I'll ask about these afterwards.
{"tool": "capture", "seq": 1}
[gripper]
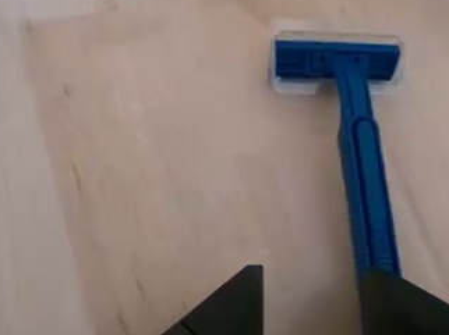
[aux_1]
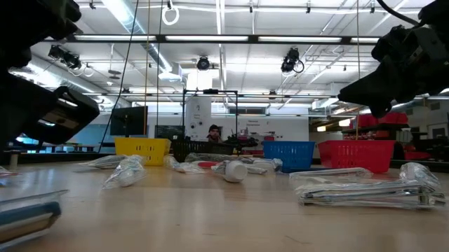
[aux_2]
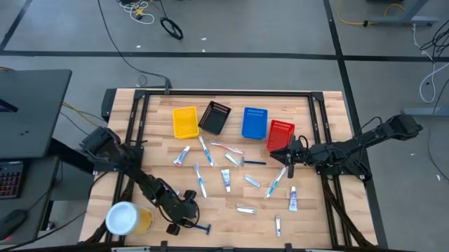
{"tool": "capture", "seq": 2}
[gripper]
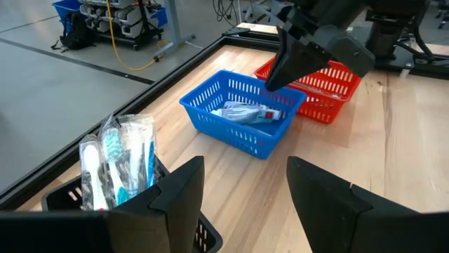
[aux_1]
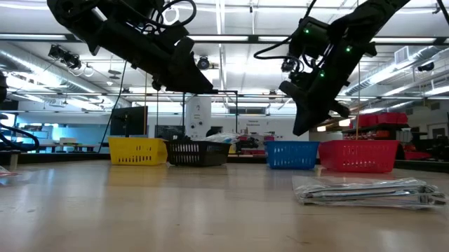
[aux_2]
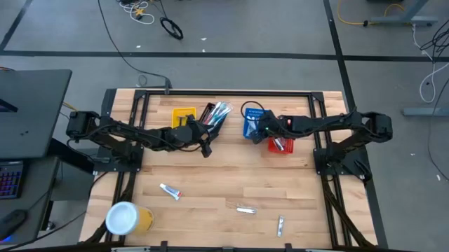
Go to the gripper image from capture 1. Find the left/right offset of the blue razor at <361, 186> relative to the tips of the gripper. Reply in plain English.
That's 1.3 centimetres right.
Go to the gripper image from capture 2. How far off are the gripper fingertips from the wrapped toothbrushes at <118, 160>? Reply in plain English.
About 18.0 centimetres.
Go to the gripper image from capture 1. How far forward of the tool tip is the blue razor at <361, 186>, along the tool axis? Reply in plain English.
About 1.9 centimetres.
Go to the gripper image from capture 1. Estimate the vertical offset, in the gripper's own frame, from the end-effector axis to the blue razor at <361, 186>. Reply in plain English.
You need 2.0 centimetres up.
